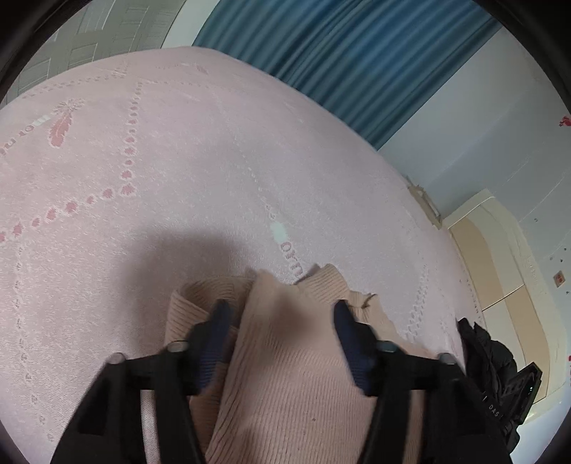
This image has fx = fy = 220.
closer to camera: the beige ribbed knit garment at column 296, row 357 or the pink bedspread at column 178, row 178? the beige ribbed knit garment
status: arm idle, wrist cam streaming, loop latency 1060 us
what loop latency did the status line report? The loop latency was 1060 us.
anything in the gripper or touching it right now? Looks like the beige fabric.
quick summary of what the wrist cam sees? A fisheye view of two dark gripper fingers over a crumpled beige cloth on a pale pink patterned bedspread, with a blue curtain behind.
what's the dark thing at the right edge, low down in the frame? It's a black bag-like item with a crumpled fabric part, only partly in view.
